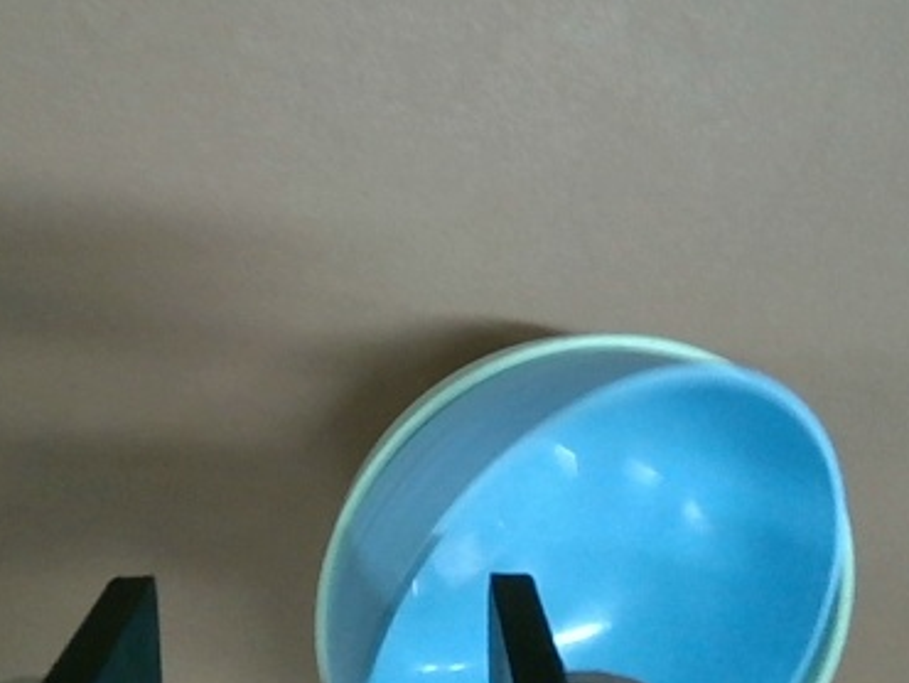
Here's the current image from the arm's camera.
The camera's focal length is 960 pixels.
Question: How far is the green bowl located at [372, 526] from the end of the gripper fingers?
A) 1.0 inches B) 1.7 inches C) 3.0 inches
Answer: B) 1.7 inches

